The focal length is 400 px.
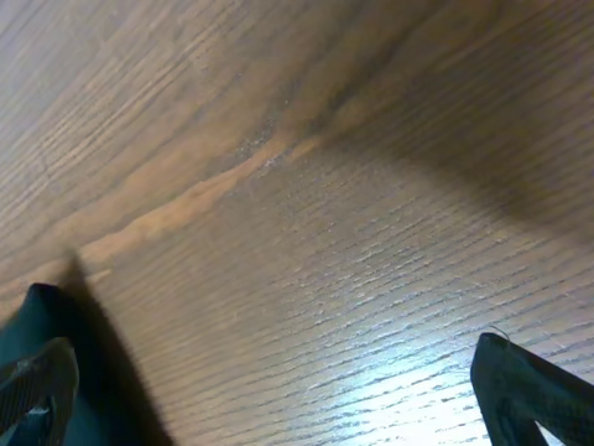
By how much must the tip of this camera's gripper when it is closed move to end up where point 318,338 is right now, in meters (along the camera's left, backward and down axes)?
(-0.016, -0.098, 0.021)

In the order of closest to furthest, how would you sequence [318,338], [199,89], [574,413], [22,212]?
1. [574,413]
2. [318,338]
3. [199,89]
4. [22,212]

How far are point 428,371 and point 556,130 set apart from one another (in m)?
0.106

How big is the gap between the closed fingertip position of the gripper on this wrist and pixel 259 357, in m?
0.118

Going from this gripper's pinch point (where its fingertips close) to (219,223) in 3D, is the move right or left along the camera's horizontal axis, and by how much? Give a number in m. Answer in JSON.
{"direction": "left", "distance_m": 0.035}

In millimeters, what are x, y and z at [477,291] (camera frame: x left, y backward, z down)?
(-71, -164, 27)

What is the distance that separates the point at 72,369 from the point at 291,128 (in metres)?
0.141

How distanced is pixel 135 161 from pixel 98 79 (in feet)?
0.207

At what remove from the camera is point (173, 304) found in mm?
229

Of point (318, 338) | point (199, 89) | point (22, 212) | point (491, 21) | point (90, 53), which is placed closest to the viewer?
point (491, 21)

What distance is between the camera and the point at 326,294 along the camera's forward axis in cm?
19.1

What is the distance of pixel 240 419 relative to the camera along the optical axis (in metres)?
0.213

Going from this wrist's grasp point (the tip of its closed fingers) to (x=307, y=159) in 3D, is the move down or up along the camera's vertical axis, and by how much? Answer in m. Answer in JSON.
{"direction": "up", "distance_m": 0.065}

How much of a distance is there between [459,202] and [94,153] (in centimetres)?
21.9

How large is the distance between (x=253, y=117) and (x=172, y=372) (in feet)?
0.502

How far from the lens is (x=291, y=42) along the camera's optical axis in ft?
0.635

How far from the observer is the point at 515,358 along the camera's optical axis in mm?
84

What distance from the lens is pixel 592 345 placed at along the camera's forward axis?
5.90 inches

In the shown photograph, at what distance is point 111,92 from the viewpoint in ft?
0.804

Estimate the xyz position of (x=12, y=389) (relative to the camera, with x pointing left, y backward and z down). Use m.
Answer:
(0.052, -0.070, 0.031)

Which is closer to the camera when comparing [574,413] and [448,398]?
[574,413]

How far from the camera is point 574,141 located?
15.0cm

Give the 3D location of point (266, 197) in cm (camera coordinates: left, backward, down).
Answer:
(1.6, -20.2, -1.3)

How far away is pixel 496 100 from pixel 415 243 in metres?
0.064

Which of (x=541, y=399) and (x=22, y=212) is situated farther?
(x=22, y=212)

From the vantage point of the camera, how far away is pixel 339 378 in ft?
0.622

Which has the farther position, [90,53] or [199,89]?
[90,53]
